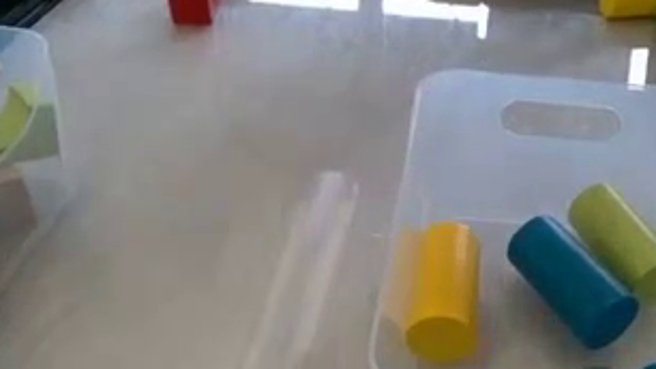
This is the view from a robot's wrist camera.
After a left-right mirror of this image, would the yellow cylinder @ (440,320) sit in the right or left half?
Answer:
left
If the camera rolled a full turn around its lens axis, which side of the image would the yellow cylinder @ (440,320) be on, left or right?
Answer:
right
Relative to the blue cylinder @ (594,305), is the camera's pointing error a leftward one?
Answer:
yes
